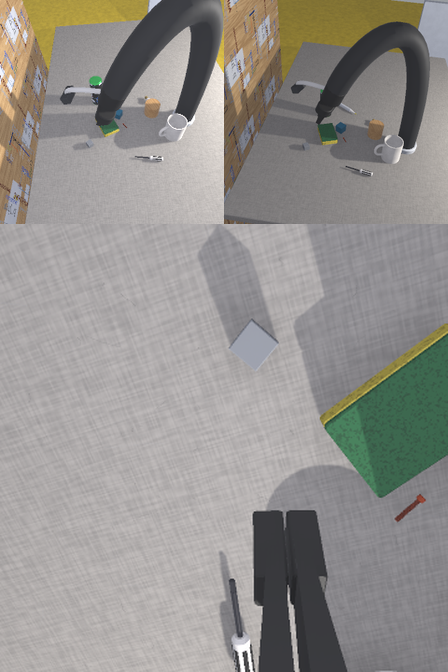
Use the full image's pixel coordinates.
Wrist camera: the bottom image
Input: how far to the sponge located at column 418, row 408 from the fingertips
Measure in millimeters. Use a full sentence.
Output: Distance from the claw tips to the sponge located at column 418, row 408 is estimated at 154 mm.
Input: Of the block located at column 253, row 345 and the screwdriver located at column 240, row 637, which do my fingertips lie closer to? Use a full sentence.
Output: Between the block located at column 253, row 345 and the screwdriver located at column 240, row 637, the closer to the fingers is the block.
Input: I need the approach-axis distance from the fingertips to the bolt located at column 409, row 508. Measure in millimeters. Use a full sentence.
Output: The forward offset of the bolt located at column 409, row 508 from the gripper's fingertips along the gripper's pointing direction is 112 mm.
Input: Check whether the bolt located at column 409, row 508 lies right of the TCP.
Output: yep
